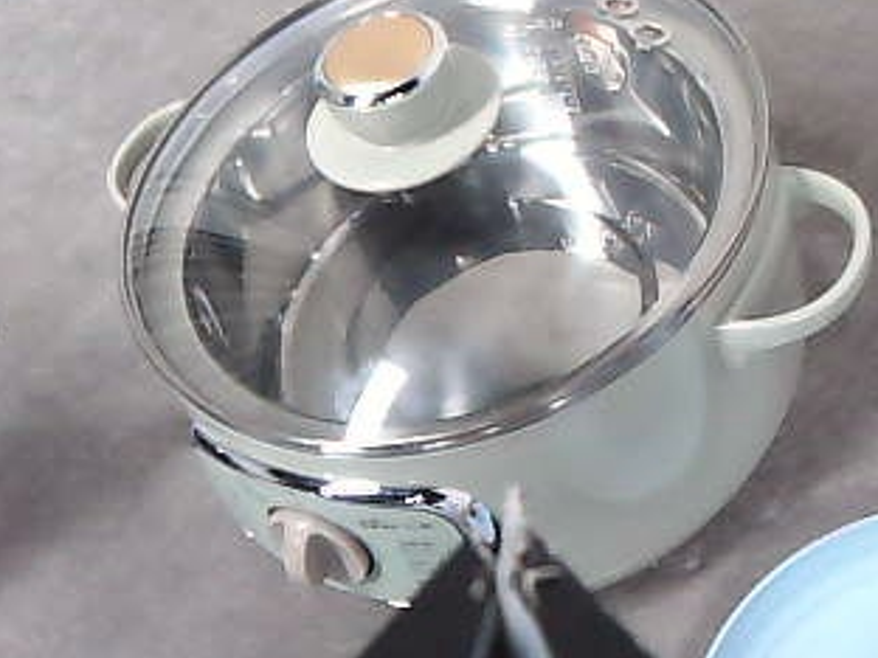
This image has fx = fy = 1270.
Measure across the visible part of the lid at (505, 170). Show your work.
True size ≈ 23.5 cm
Edges: (147, 349), (746, 50)
Apparent size = √((746 − 147)² + (349 − 50)²) = 669 px
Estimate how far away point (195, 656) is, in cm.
51.9
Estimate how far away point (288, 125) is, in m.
0.477
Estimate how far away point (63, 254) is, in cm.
68.6
